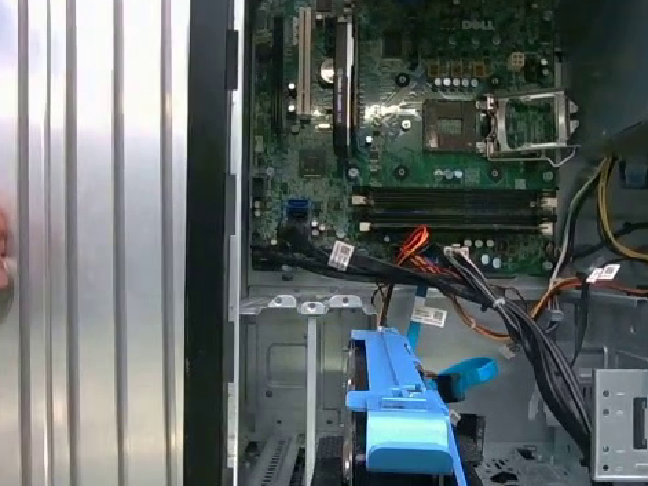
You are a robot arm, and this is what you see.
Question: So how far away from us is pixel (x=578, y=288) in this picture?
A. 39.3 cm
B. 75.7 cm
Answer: A.

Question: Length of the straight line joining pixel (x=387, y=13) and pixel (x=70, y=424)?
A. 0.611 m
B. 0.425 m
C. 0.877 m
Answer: B.

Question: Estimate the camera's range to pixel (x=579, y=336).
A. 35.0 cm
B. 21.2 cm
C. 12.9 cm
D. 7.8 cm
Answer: A.

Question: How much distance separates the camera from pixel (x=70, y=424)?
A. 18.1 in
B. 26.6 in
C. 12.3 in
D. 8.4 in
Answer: A.

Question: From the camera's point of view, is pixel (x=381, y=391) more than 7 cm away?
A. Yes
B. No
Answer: A.

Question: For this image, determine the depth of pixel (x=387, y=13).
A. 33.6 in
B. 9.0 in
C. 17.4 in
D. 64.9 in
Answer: C.

